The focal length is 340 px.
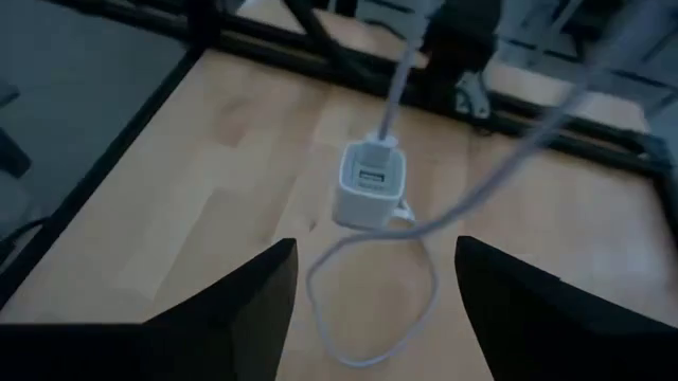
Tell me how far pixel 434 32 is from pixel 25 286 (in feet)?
1.70

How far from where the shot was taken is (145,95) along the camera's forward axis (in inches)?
17.45

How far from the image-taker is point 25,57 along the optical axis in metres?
0.45

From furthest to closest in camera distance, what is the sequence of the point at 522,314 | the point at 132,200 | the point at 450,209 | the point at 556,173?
1. the point at 556,173
2. the point at 450,209
3. the point at 132,200
4. the point at 522,314

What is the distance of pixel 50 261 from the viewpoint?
1.062 ft

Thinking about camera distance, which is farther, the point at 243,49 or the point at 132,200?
the point at 243,49

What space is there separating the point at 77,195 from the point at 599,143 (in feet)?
2.32

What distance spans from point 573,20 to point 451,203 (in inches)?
108.97

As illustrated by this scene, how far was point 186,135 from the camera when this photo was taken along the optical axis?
42.4 cm

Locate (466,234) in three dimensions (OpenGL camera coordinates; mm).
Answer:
(151, -52, -415)

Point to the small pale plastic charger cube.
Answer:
[371, 191]

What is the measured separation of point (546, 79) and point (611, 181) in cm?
20.6

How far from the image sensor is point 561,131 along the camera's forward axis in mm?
520

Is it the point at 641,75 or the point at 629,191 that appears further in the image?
the point at 641,75

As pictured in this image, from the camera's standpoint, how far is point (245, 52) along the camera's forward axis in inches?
19.96

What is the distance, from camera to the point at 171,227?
361 millimetres

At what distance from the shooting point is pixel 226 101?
1.517 feet

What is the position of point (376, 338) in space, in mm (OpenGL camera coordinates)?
(33, -145, -336)
